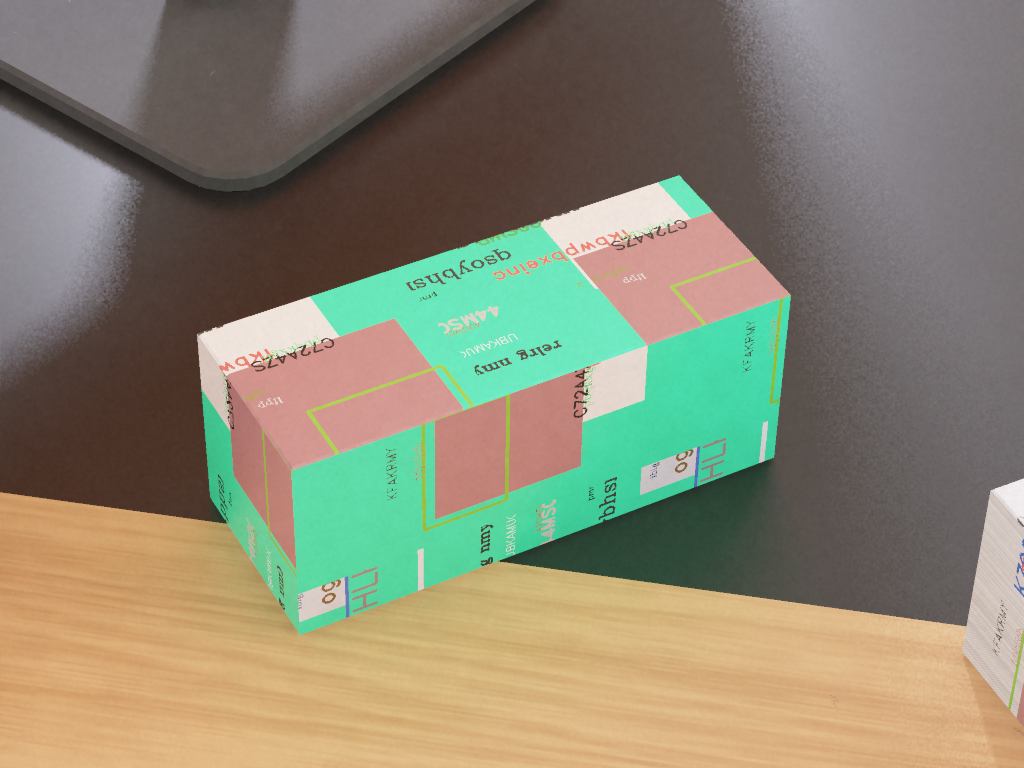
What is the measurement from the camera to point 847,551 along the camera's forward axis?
37.95 inches

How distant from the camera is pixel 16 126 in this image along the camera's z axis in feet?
3.720

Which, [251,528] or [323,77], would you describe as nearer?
[251,528]

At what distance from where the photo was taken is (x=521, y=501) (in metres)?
0.944

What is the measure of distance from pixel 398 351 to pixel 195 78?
264 mm

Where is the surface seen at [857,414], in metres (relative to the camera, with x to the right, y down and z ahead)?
(0.123, 0.011, 1.015)

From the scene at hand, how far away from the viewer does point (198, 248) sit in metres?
1.079

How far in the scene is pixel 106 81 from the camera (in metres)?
1.140

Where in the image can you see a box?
(490, 399)

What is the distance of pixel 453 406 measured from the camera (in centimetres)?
90.2

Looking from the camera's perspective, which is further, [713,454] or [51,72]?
[51,72]

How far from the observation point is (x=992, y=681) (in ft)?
3.004

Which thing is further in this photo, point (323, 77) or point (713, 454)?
point (323, 77)

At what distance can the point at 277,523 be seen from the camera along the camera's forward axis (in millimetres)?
913

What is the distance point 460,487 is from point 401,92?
0.273 metres

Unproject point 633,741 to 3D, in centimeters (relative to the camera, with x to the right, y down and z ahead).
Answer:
(3.8, 11.3, 90.0)

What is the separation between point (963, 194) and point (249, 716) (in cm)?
37.6

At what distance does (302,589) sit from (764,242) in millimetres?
264
